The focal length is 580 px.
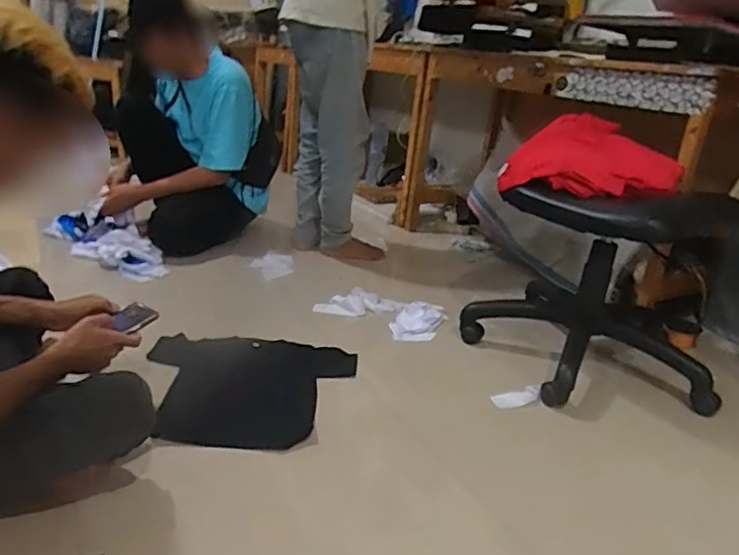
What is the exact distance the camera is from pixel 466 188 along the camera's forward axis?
2.72 meters

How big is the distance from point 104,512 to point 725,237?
6.017 feet

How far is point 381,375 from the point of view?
1349mm

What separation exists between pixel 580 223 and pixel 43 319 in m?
1.14

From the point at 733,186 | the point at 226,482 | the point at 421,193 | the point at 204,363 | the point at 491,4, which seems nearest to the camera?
the point at 226,482

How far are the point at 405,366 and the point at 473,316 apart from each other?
0.849 feet

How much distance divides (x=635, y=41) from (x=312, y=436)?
1.54m

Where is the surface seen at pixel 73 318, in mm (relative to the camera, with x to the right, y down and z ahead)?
(-553, 76, 1090)

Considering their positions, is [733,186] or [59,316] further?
[733,186]

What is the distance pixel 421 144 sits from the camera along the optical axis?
2.61 m

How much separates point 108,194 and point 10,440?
4.320 feet

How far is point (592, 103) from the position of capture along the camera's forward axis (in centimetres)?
184.2

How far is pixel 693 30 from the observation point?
1.68 metres

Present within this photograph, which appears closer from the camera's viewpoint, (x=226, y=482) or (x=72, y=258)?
(x=226, y=482)

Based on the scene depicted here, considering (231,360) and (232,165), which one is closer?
(231,360)

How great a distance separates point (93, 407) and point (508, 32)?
2143mm

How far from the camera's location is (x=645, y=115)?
172.0 centimetres

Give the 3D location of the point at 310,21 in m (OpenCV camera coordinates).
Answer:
(-0.185, -0.804, 1.825)

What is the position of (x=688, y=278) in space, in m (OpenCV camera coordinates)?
(1.023, 0.005, 1.867)

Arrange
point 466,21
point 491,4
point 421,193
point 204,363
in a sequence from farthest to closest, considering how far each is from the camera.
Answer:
point 421,193, point 466,21, point 491,4, point 204,363

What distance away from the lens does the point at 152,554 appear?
939mm

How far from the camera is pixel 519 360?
4.834 ft

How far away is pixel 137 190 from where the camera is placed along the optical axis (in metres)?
1.99
